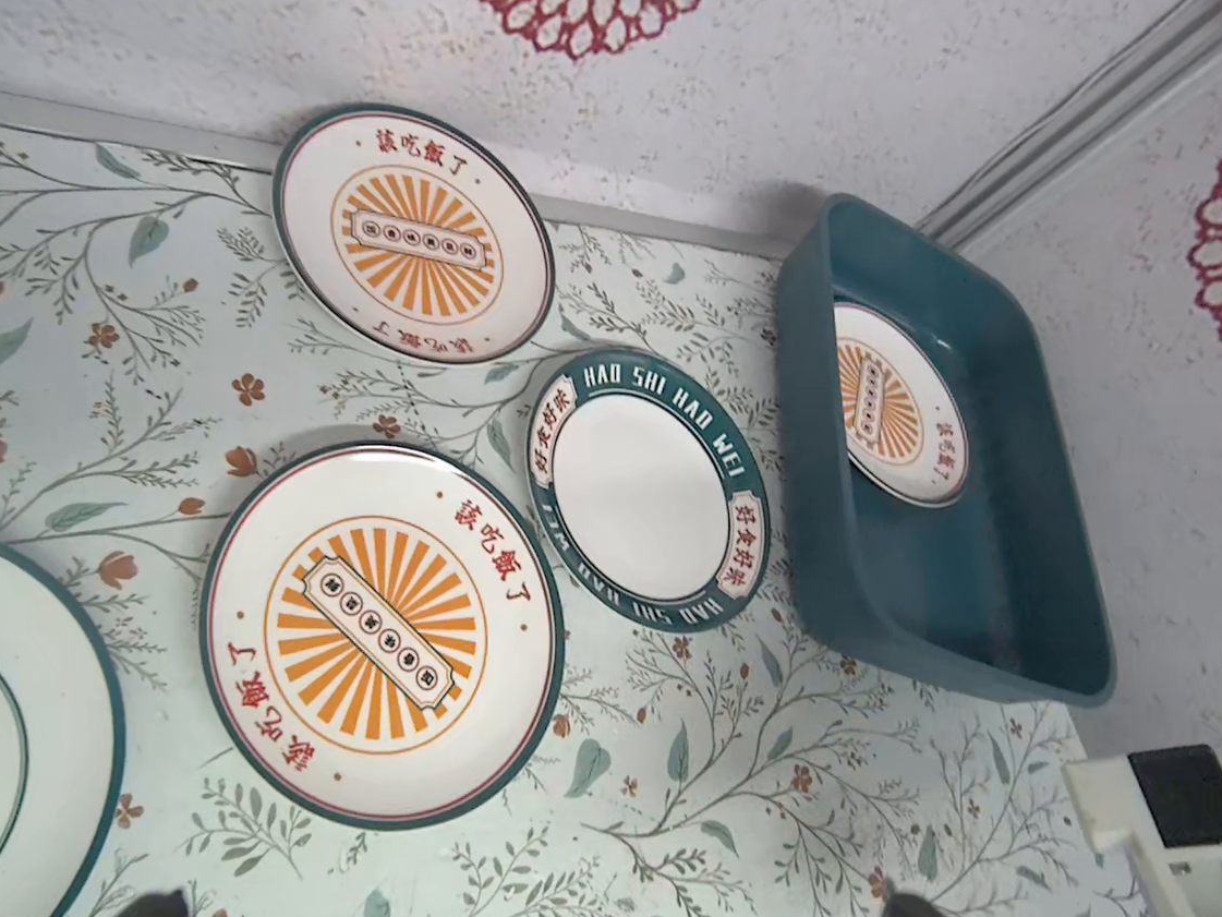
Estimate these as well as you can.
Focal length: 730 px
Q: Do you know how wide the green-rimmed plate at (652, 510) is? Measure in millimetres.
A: 182 millimetres
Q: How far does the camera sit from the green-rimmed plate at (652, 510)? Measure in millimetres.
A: 473 millimetres
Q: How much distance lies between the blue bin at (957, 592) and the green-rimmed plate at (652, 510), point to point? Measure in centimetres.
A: 28.4 centimetres
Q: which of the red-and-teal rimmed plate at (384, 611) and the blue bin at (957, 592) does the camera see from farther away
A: the blue bin
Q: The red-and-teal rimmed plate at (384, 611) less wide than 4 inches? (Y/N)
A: N
